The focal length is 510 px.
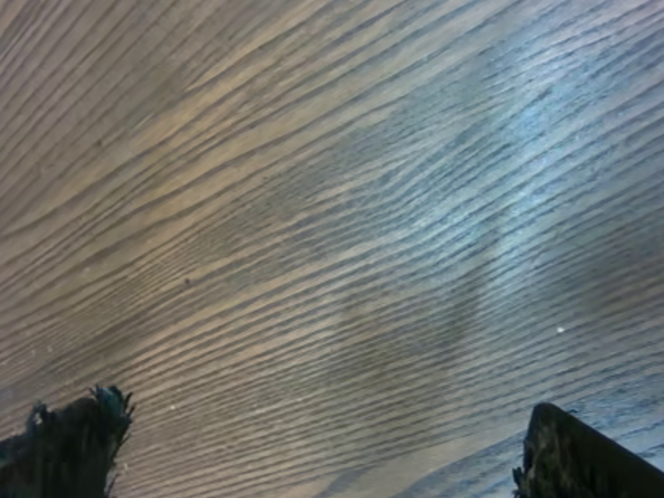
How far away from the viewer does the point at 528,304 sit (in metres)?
0.157

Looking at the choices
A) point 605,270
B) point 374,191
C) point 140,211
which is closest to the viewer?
point 605,270

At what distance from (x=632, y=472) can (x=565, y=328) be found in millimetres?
91

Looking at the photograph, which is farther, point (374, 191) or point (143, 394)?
point (143, 394)

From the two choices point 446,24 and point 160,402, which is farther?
point 160,402

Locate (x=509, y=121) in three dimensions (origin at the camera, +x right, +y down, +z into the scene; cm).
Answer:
(5.5, -4.0, 15.7)

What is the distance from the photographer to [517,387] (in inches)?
6.28

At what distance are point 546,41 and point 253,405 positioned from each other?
165 millimetres

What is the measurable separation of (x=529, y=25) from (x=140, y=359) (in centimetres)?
20.0

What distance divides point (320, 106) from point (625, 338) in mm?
124

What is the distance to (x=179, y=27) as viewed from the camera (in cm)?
20.8

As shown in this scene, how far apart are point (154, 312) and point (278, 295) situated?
0.208 ft

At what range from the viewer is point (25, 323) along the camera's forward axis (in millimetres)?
254

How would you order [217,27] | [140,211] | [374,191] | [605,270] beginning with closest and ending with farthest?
1. [605,270]
2. [374,191]
3. [217,27]
4. [140,211]

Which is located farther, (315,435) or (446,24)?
(315,435)

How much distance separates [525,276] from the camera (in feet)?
0.515

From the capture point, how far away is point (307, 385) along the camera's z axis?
190 millimetres

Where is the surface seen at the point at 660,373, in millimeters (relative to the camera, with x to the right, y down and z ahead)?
(93, 35, 144)

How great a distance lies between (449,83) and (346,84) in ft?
0.119

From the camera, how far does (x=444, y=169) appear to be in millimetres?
166

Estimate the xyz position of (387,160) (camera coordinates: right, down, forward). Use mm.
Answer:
(19, -30, 174)

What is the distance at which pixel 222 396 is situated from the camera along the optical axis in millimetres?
206

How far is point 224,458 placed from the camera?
8.15 inches
